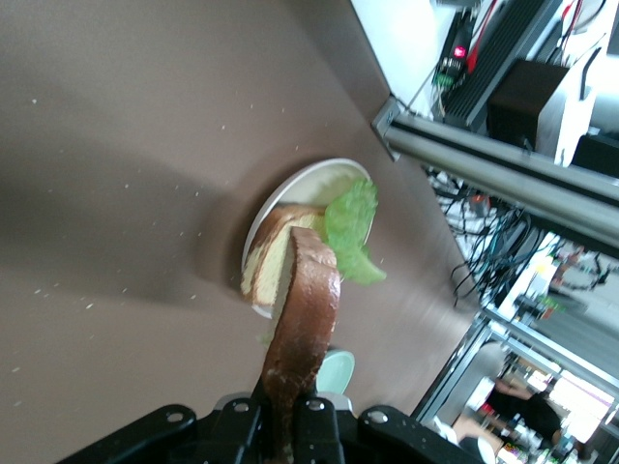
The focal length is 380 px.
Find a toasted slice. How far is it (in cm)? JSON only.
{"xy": [267, 250], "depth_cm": 33.8}
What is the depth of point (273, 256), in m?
0.352
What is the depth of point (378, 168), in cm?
49.8
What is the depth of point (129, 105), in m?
0.250
